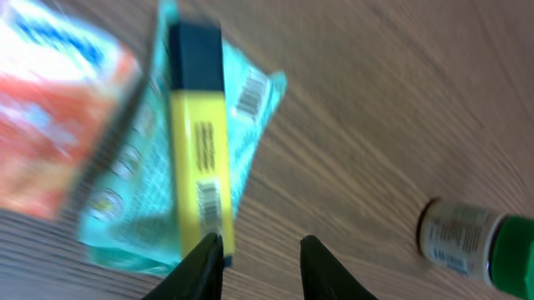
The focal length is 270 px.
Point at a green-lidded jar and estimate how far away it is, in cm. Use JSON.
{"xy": [476, 240], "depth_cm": 22.8}
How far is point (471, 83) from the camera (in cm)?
30.4
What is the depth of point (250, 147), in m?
0.15
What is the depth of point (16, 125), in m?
0.10
